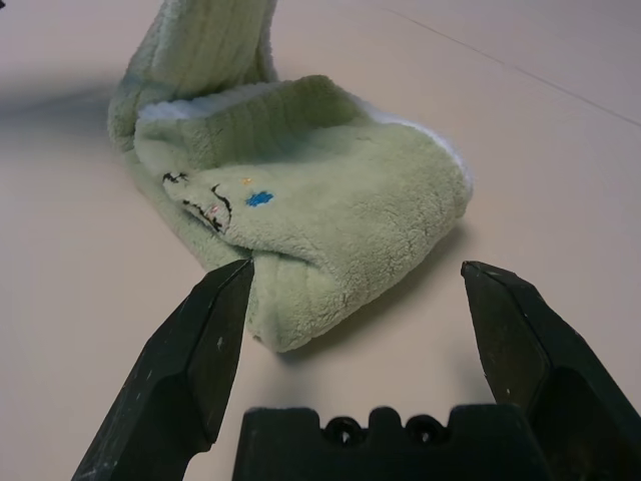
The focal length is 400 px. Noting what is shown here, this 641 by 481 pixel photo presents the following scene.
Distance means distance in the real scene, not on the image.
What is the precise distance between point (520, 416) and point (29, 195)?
244 millimetres

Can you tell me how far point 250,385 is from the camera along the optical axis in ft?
0.522

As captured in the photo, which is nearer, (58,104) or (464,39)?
(58,104)

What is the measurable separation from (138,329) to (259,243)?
0.065 meters

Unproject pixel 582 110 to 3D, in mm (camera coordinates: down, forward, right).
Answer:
(-121, 369, 252)

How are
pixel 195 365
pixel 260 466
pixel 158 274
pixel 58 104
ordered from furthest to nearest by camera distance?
pixel 58 104, pixel 158 274, pixel 195 365, pixel 260 466

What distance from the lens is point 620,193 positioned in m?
0.284

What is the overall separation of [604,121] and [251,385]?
0.391m

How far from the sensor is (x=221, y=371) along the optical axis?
0.315 feet

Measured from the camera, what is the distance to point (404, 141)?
0.650ft

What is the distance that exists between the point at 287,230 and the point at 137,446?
4.13 inches

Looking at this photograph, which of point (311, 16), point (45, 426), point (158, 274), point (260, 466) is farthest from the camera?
point (311, 16)

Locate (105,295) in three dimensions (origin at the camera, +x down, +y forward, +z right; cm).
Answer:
(2.5, 17.8, -9.5)

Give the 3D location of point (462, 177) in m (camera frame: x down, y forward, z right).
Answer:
(-0.030, 0.195, 0.073)

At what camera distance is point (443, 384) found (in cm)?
17.0

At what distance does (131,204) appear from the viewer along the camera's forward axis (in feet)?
0.712

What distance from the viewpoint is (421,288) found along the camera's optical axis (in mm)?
203

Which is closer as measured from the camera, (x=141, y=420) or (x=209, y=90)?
(x=141, y=420)

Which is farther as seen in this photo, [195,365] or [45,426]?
[45,426]

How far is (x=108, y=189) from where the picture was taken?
223mm

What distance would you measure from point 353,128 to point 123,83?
12.3 cm

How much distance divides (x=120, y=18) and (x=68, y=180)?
0.778 feet

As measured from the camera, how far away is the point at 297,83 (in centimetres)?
22.1
